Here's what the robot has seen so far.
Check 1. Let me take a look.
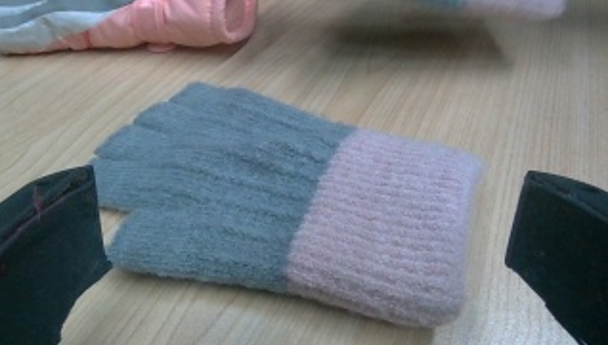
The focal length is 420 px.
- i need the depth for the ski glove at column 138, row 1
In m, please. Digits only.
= 0.249
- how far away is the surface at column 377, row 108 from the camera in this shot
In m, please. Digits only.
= 0.219
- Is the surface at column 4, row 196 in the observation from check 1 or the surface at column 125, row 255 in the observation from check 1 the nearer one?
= surface at column 125, row 255 in the observation from check 1
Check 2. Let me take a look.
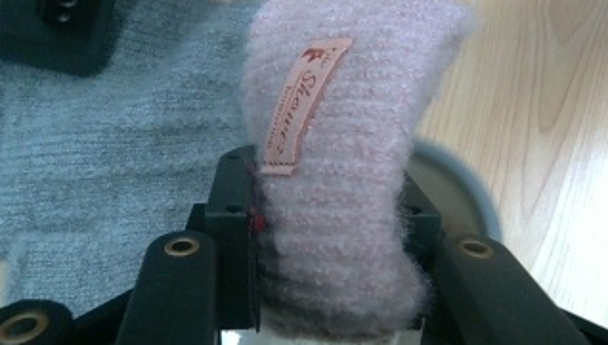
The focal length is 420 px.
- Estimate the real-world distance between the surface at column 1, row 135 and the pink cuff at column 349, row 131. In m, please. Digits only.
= 0.106
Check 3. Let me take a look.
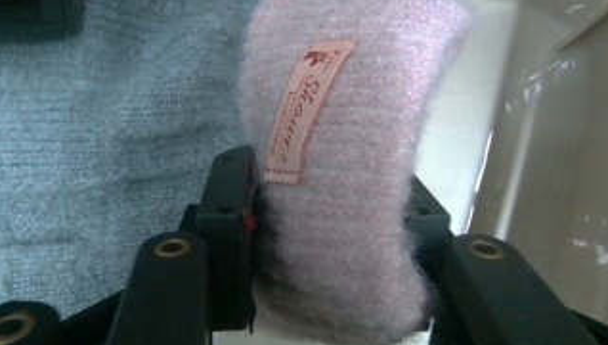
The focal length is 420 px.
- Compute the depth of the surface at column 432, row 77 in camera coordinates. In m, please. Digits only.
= 0.086
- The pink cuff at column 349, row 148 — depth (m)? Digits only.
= 0.083
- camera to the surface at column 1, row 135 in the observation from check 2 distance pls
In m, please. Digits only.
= 0.117
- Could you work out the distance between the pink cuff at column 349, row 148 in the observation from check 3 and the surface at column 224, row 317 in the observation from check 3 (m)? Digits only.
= 0.040
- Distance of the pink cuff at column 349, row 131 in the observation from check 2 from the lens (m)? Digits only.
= 0.084
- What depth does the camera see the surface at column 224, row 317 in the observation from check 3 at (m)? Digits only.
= 0.077
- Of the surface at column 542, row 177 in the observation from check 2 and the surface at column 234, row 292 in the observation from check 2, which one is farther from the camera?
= surface at column 542, row 177 in the observation from check 2
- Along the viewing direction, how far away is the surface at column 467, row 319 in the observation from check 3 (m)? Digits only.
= 0.064
